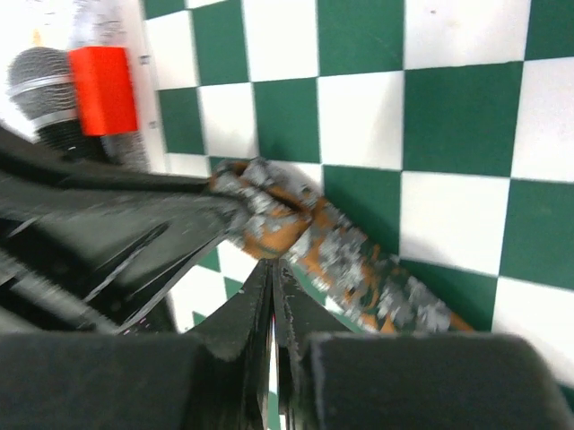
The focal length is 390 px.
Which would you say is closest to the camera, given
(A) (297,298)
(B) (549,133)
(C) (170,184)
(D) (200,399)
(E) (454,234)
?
(D) (200,399)

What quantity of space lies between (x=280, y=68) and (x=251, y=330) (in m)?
0.13

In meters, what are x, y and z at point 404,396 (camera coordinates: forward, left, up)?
(0.031, -0.009, -0.014)

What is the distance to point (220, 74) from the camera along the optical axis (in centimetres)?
19.4

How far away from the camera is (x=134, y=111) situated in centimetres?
24.1

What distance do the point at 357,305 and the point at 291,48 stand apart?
11.3 centimetres

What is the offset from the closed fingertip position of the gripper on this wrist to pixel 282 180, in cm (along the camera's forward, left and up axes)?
(2.7, -0.3, 3.6)

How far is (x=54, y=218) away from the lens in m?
0.14

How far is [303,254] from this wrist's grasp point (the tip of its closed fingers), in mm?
30

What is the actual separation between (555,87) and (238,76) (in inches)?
5.07

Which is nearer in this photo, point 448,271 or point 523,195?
point 523,195

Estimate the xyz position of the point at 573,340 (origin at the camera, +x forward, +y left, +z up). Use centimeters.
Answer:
(13.5, -9.9, -4.4)

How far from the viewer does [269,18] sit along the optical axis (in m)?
0.17

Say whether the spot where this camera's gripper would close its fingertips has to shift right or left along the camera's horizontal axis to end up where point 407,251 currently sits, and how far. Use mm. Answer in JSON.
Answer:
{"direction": "right", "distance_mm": 55}

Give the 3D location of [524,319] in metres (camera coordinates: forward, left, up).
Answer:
(0.143, -0.087, -0.038)

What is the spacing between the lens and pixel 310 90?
167mm

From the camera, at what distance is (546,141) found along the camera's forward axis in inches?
4.86

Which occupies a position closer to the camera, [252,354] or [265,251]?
[252,354]

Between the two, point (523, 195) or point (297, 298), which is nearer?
point (297, 298)

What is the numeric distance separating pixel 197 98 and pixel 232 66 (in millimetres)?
31

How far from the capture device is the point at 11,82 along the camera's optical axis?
0.23 metres

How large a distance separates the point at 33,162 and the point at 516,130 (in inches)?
7.18

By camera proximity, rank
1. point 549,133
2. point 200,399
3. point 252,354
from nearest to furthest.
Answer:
1. point 200,399
2. point 252,354
3. point 549,133

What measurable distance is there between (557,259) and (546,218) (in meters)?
0.01

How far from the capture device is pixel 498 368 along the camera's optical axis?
0.03 meters

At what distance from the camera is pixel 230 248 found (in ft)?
0.75

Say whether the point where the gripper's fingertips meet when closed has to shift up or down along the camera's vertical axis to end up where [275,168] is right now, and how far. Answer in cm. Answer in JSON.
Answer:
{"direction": "up", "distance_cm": 4.1}
